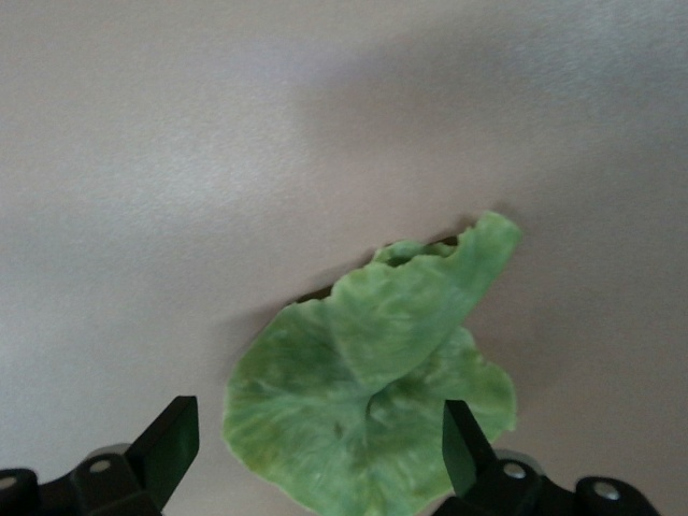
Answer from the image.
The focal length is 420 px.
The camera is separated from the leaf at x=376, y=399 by 16.9 cm.
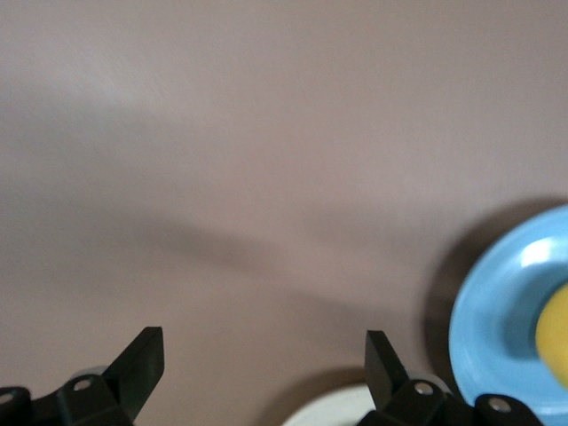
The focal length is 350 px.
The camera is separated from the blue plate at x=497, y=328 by 25.5 cm.
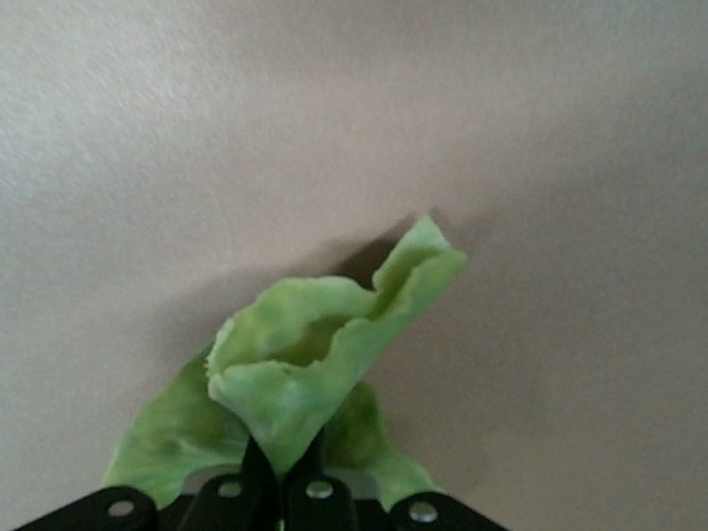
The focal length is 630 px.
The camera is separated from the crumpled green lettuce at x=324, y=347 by 14.0 cm.
